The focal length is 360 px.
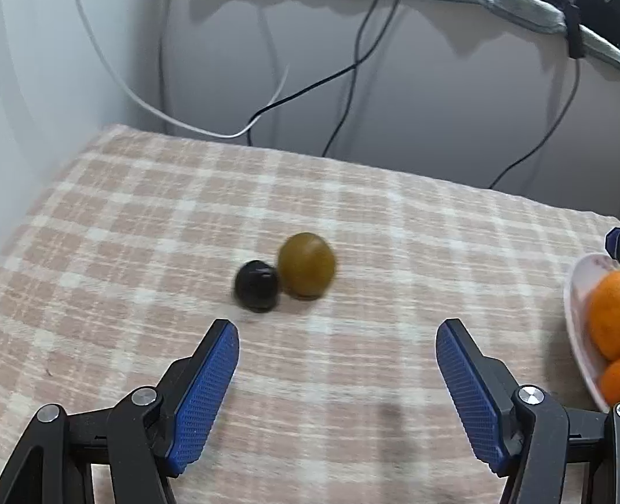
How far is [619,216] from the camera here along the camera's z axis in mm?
505

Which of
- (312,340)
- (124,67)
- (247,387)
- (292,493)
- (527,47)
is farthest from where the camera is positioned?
(527,47)

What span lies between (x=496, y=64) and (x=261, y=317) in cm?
40.6

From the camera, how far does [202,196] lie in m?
0.24

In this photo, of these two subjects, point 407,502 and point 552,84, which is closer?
point 407,502

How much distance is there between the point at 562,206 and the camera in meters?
0.50

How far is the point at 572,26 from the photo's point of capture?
278 millimetres

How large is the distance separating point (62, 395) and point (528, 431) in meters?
0.19

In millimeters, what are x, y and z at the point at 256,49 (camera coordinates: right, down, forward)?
(-67, -239, 373)

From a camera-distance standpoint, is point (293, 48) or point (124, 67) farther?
point (293, 48)

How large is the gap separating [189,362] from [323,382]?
0.09 meters

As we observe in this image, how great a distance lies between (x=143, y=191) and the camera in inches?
9.25

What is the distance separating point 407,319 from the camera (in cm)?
19.8

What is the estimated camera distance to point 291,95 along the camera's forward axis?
0.42 m

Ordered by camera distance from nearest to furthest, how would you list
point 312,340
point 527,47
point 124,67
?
1. point 312,340
2. point 124,67
3. point 527,47

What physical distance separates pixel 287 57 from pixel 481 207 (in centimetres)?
28.0

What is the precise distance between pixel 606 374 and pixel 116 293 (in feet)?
0.97

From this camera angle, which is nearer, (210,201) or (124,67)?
(210,201)

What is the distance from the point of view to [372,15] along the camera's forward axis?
33.3 cm

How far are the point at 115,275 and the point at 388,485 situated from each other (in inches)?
7.08

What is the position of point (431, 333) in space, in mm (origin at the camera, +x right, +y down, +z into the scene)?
(70, 48, 194)

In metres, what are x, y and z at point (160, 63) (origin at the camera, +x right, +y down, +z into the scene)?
(-0.198, -0.238, 0.385)

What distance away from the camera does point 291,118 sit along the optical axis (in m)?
0.44
